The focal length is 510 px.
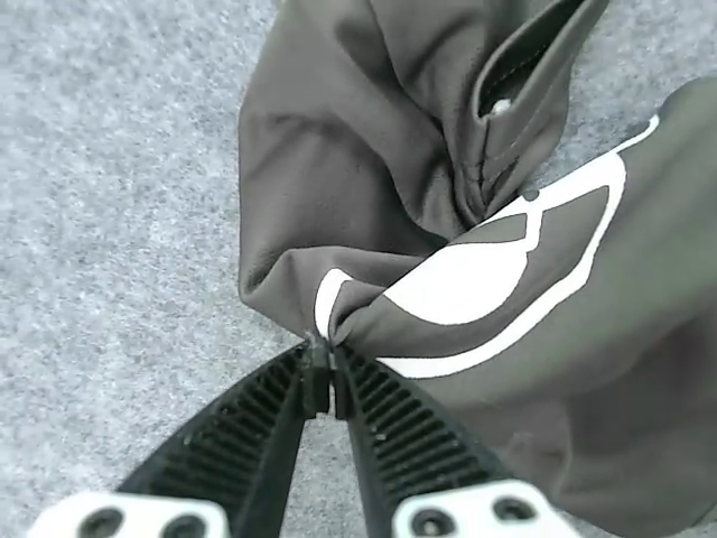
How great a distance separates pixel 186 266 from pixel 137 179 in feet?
0.102

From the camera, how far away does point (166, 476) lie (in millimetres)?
80

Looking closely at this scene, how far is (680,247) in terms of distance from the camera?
0.138 meters

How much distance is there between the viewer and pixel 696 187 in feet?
0.453

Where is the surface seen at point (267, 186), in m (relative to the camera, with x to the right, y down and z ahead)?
(-0.024, -0.023, 0.153)

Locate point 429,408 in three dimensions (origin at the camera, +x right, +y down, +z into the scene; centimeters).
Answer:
(1.6, 2.7, 9.7)

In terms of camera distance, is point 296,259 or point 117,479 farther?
point 117,479

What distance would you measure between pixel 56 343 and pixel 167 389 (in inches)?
1.58

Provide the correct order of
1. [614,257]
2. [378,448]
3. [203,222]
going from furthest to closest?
[203,222] → [614,257] → [378,448]

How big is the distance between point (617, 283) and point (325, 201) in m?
0.084

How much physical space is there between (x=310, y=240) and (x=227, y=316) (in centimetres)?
4.3

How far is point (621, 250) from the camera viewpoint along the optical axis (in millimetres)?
139

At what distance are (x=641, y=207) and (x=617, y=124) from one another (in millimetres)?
33

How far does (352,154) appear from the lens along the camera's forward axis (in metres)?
0.150

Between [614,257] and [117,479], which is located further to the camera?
[117,479]

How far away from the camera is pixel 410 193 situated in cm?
15.3

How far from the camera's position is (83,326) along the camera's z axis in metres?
0.174

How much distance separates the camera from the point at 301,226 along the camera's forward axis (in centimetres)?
15.4

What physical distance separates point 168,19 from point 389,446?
13.1cm

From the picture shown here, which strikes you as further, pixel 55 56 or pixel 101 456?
pixel 101 456

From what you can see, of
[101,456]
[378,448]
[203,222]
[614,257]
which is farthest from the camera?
[101,456]

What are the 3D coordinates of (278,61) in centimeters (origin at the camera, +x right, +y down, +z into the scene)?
(-1.9, -5.8, 14.5)

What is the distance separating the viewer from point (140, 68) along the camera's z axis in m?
0.151
